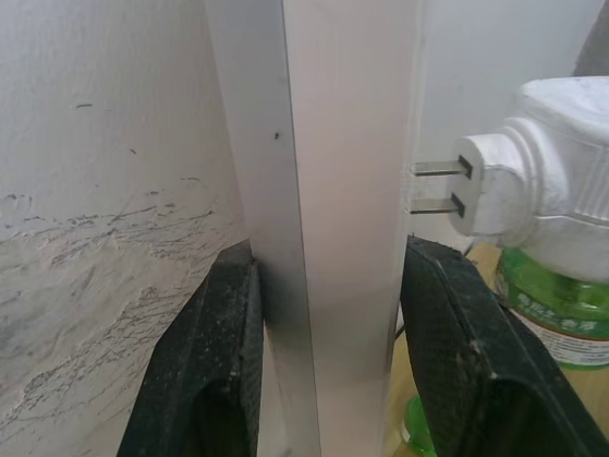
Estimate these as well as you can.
pixel <342, 455> distance to camera (cm): 11.9
farther object (pixel <87, 3> | pixel <461, 308>): pixel <87, 3>
depth offset pixel <94, 46> relative to pixel <483, 292> (cm): 3.2
pixel <48, 230> z-depth (cm): 11.3
estimated depth of pixel <7, 368> (cm): 12.3
